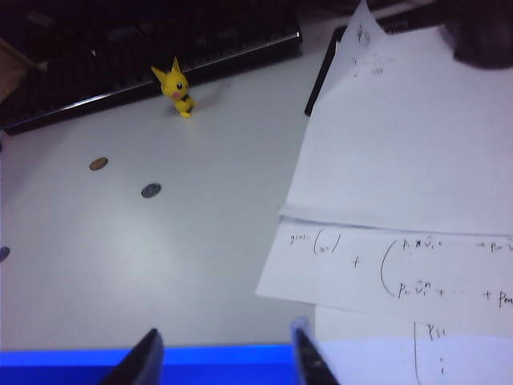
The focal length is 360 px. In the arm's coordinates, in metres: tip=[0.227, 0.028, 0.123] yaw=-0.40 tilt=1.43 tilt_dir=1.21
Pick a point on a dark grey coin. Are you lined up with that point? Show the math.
Dark grey coin: pixel (151, 189)
Where the gripper would land if lowered vertically: below the image
Error right in the image ≈ -0.129 m
Error up in the image ≈ 0.212 m
Image right, in the arm's axes = (cos(yaw), sin(yaw)) = (cos(-0.40), sin(-0.40)) = (0.921, -0.389)
Image up, in the arm's axes = (-sin(yaw), cos(yaw)) = (0.389, 0.921)
Move = error right × image right + error up × image up = -0.129 × (0.921, -0.389) + 0.212 × (0.389, 0.921) = (-0.036, 0.245) m
Target = tip + move = (0.227, 0.028) + (-0.036, 0.245) = (0.191, 0.273) m
Length of the move = √((-0.036)² + 0.245²) = 0.248 m
Lined up (within 0.02 m)? 0.248 ≥ 0.02, so no
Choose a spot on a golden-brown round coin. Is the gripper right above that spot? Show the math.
Golden-brown round coin: pixel (99, 164)
Where the gripper would land if lowered vertically: below the image
Error right in the image ≈ -0.204 m
Error up in the image ≈ 0.271 m
Image right, in the arm's axes = (cos(yaw), sin(yaw)) = (cos(-0.40), sin(-0.40)) = (0.921, -0.389)
Image up, in the arm's axes = (-sin(yaw), cos(yaw)) = (0.389, 0.921)
Move = error right × image right + error up × image up = -0.204 × (0.921, -0.389) + 0.271 × (0.389, 0.921) = (-0.082, 0.329) m
Target = tip + move = (0.227, 0.028) + (-0.082, 0.329) = (0.145, 0.357) m
Length of the move = √((-0.082)² + 0.329²) = 0.339 m
Lined up (within 0.02 m)? 0.339 ≥ 0.02, so no
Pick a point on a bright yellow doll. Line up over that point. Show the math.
Bright yellow doll: pixel (177, 90)
Where the gripper would land if lowered vertically: below the image
Error right in the image ≈ -0.110 m
Error up in the image ≈ 0.331 m
Image right, in the arm's axes = (cos(yaw), sin(yaw)) = (cos(-0.40), sin(-0.40)) = (0.921, -0.389)
Image up, in the arm's axes = (-sin(yaw), cos(yaw)) = (0.389, 0.921)
Move = error right × image right + error up × image up = -0.110 × (0.921, -0.389) + 0.331 × (0.389, 0.921) = (0.027, 0.348) m
Target = tip + move = (0.227, 0.028) + (0.027, 0.348) = (0.254, 0.376) m
Length of the move = √(0.027² + 0.348²) = 0.349 m
Lined up before the move (within 0.02 m)? 0.349 ≥ 0.02, so no
